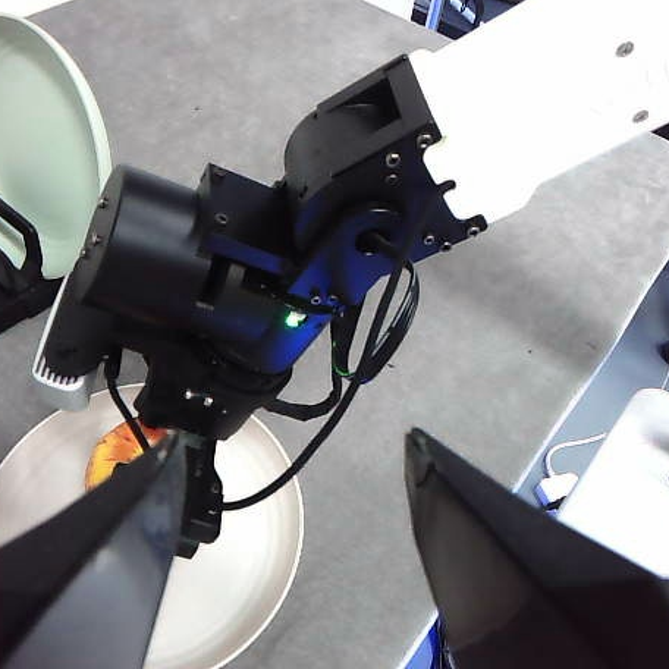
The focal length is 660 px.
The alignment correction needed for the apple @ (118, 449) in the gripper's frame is 115 mm left and 161 mm down.
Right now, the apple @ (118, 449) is 328 mm from the gripper tips.
